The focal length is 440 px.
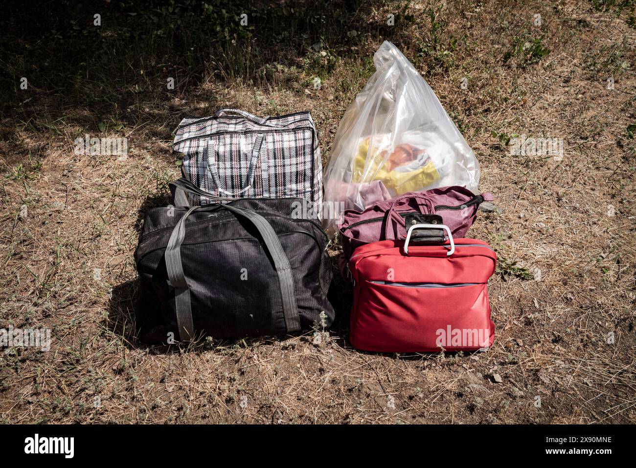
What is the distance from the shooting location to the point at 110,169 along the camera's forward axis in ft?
10.3

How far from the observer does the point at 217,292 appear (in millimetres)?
2021

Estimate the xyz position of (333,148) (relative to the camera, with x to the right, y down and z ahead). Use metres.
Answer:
(0.10, -0.57, 2.90)

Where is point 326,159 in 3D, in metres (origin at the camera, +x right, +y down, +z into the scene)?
(0.06, -0.53, 3.13)

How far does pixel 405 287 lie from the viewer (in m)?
2.00

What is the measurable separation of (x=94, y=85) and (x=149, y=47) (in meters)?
0.59

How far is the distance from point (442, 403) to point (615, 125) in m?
2.78

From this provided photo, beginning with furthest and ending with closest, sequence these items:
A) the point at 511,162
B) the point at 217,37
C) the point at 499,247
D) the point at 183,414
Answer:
the point at 217,37 → the point at 511,162 → the point at 499,247 → the point at 183,414

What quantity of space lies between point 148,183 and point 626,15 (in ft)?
15.7

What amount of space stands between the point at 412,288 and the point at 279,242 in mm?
652

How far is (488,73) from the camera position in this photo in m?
3.67

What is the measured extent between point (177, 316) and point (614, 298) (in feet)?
7.65

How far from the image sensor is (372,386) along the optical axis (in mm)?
2080

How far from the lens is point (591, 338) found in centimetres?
226

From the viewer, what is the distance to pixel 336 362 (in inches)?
85.4

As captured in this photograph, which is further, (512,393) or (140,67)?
(140,67)

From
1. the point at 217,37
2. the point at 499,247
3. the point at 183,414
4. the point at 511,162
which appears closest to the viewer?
the point at 183,414

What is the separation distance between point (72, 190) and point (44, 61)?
1559 mm

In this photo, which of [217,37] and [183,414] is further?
[217,37]

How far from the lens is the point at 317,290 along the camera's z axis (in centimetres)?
214

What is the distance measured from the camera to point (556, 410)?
78.7 inches

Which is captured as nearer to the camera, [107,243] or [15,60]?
[107,243]

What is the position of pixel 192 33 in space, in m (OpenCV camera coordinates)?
(-1.14, -1.82, 3.95)
